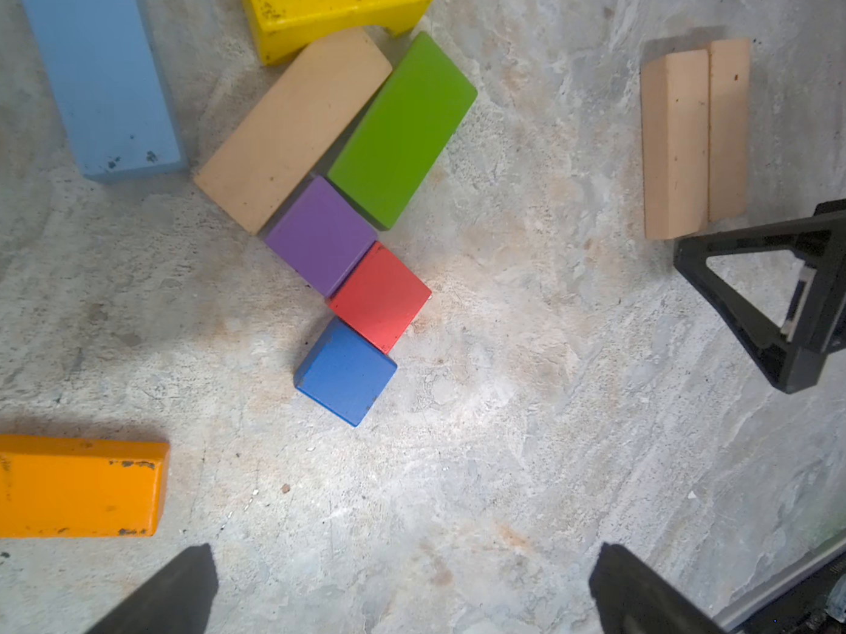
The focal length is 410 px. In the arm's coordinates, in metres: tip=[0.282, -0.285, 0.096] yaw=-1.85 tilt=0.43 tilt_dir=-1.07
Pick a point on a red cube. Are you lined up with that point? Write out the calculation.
Red cube: pixel (378, 300)
Where the gripper would land: (335, 424)
Gap right in the image ≈ 0.014 m
Gap up in the image ≈ 0.052 m
Image right, in the arm's axes = (cos(yaw), sin(yaw)) = (cos(-1.85), sin(-1.85)) = (-0.276, -0.961)
Image up, in the arm's axes = (-sin(yaw), cos(yaw)) = (0.961, -0.276)
Move = gap right × image right + gap up × image up = 0.014 × (-0.276, -0.961) + 0.052 × (0.961, -0.276) = (0.046, -0.028) m
Goal = tip + move = (0.282, -0.285) + (0.046, -0.028) = (0.328, -0.313) m
Length of the move = √(0.046² + (-0.028)²) = 0.054 m
Lined up (within 0.02 m)? 0.054 ≥ 0.02, so no
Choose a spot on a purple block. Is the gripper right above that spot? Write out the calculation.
Purple block: pixel (322, 237)
Where the gripper would land: (335, 424)
Gap right in the image ≈ -0.007 m
Gap up in the image ≈ 0.074 m
Image right, in the arm's axes = (cos(yaw), sin(yaw)) = (cos(-1.85), sin(-1.85)) = (-0.276, -0.961)
Image up, in the arm's axes = (-sin(yaw), cos(yaw)) = (0.961, -0.276)
Move = gap right × image right + gap up × image up = -0.007 × (-0.276, -0.961) + 0.074 × (0.961, -0.276) = (0.073, -0.014) m
Goal = tip + move = (0.282, -0.285) + (0.073, -0.014) = (0.355, -0.299) m
Length of the move = √(0.073² + (-0.014)²) = 0.074 m
Lined up (within 0.02 m)? 0.074 ≥ 0.02, so no
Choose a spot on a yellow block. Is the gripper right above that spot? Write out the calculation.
Yellow block: pixel (34, 487)
Where the gripper would land: (335, 424)
Gap right in the image ≈ -0.102 m
Gap up in the image ≈ -0.003 m
Image right, in the arm's axes = (cos(yaw), sin(yaw)) = (cos(-1.85), sin(-1.85)) = (-0.276, -0.961)
Image up, in the arm's axes = (-sin(yaw), cos(yaw)) = (0.961, -0.276)
Move = gap right × image right + gap up × image up = -0.102 × (-0.276, -0.961) + (-0.003) × (0.961, -0.276) = (0.025, 0.099) m
Goal = tip + move = (0.282, -0.285) + (0.025, 0.099) = (0.307, -0.186) m
Length of the move = √(0.025² + 0.099²) = 0.102 m
Lined up (within 0.02 m)? 0.102 ≥ 0.02, so no
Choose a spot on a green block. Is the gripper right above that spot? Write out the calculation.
Green block: pixel (410, 120)
Where the gripper would land: (335, 424)
Gap right in the image ≈ 0.027 m
Gap up in the image ≈ 0.114 m
Image right, in the arm's axes = (cos(yaw), sin(yaw)) = (cos(-1.85), sin(-1.85)) = (-0.276, -0.961)
Image up, in the arm's axes = (-sin(yaw), cos(yaw)) = (0.961, -0.276)
Move = gap right × image right + gap up × image up = 0.027 × (-0.276, -0.961) + 0.114 × (0.961, -0.276) = (0.102, -0.057) m
Goal = tip + move = (0.282, -0.285) + (0.102, -0.057) = (0.384, -0.342) m
Length of the move = √(0.102² + (-0.057)²) = 0.117 m
Lined up (within 0.02 m)? 0.117 ≥ 0.02, so no
